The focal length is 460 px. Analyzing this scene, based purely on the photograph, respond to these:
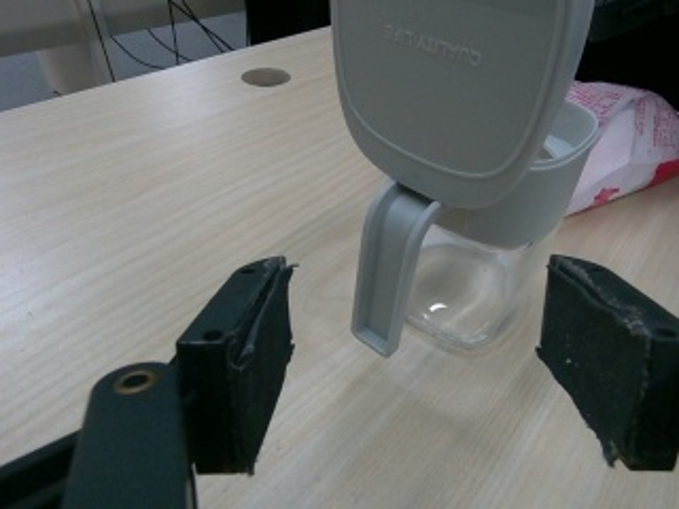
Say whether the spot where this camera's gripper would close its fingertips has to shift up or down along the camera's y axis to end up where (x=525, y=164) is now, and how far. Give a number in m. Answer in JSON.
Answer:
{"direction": "up", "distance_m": 0.033}

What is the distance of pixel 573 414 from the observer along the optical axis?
0.19 metres

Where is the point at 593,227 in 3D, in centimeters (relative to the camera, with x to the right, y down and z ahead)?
(17.1, -1.8, 29.5)

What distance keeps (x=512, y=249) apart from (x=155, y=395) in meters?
0.14

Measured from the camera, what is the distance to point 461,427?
191mm

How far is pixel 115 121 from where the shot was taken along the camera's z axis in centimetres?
39.4

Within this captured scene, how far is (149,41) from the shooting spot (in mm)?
1893

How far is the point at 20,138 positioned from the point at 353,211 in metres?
0.26

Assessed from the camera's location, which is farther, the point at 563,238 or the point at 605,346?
the point at 563,238

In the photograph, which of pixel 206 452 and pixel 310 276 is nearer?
pixel 206 452

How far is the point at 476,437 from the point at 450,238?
0.13m

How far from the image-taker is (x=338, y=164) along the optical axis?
1.145 ft

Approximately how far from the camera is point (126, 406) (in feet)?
0.21

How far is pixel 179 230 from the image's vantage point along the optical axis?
0.29m

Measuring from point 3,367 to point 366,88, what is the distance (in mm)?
198

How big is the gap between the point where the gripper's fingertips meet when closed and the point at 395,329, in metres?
0.07

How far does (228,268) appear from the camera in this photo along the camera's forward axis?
26.4 centimetres

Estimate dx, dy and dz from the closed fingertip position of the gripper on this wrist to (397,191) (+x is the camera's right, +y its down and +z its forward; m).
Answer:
(0.001, -0.030, 0.051)

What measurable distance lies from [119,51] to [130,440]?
2112 millimetres

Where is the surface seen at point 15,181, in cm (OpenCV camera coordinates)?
(-21.4, -4.9, 32.5)

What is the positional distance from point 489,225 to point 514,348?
0.276 ft

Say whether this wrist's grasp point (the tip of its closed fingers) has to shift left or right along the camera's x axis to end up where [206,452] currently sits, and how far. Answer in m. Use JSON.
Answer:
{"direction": "left", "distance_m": 0.041}

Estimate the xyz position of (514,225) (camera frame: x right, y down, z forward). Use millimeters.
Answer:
(65, -11, 166)

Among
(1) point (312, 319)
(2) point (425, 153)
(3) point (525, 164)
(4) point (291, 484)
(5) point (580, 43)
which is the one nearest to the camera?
(5) point (580, 43)

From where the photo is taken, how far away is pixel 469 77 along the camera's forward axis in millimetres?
121

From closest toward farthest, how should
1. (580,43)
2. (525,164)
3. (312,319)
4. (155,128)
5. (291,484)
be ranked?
(580,43)
(525,164)
(291,484)
(312,319)
(155,128)
